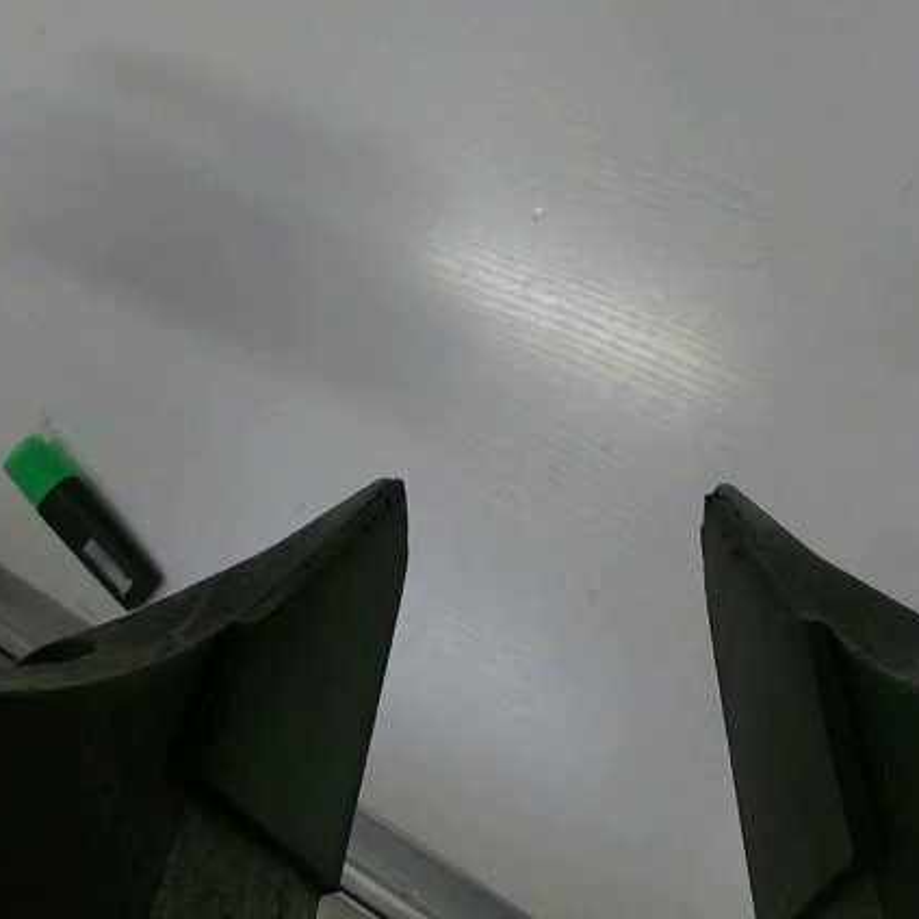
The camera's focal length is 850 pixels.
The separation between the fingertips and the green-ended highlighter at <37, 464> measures 0.394 m.
